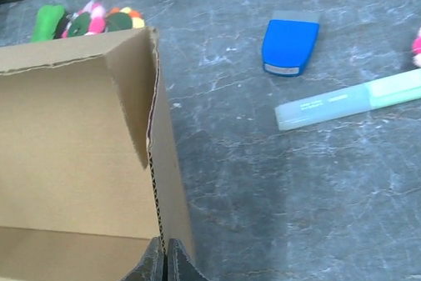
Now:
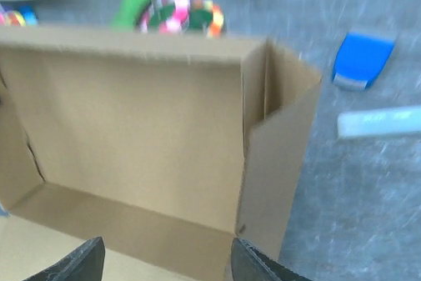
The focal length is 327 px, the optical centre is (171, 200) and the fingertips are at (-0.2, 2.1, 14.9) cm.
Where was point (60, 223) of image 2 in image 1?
[1, 267]
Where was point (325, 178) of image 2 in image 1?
[272, 177]
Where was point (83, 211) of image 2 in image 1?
[24, 249]
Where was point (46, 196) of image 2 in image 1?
out of view
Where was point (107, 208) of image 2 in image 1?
[49, 241]
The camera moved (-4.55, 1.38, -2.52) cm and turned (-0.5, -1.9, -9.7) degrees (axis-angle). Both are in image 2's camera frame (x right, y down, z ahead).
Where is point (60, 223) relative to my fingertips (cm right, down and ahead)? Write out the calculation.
Same point in image 1: (1, 267)
Lens distortion: small
With the camera's turn undone = (1, 267) rotated by (0.5, 1.9, 9.7) degrees = (6, 235)
Shift in x = 6 - 60 = -54 px
Pixels from centre = 6 - 171 = -165 px
Depth = (focal length * move right - pixels from centre * move ahead) / shift = (327 * (-4.55) - (-165) * (-2.52)) / (-54) = (-1487.85 - 415.8) / (-54) = -1903.65 / (-54) = 35.3 cm
Right of the camera = (x - centre x) * depth / focal length = (60 - 171) * 35.3 / 327 = -12.0 cm
Down from the camera = (y - centre y) * depth / focal length = (223 - 200) * 35.3 / 327 = 2.5 cm
From the fingertips = (right, down, depth) - fingertips = (-12.0, 2.5, 35.3) - (-0.2, 2.1, 14.9) = (-11.8, 0.4, 20.4) cm
Between the fingers? no
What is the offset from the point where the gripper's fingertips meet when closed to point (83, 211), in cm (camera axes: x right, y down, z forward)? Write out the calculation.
Same point in image 1: (24, 249)
Lens distortion: small
With the camera's turn undone = (24, 249) rotated by (0.5, 1.9, 9.7) degrees = (31, 221)
Shift in x = 31 - 83 = -52 px
Pixels from centre = 31 - 171 = -140 px
Depth = (focal length * move right - pixels from centre * move ahead) / shift = (327 * (-4.55) - (-140) * (-2.52)) / (-52) = (-1487.85 - 352.8) / (-52) = -1840.65 / (-52) = 35.4 cm
Right of the camera = (x - centre x) * depth / focal length = (83 - 171) * 35.4 / 327 = -9.5 cm
Down from the camera = (y - centre y) * depth / focal length = (211 - 200) * 35.4 / 327 = 1.2 cm
From the fingertips = (right, down, depth) - fingertips = (-9.5, 1.2, 35.4) - (-0.2, 2.1, 14.9) = (-9.3, -0.9, 20.5) cm
Between the fingers? no
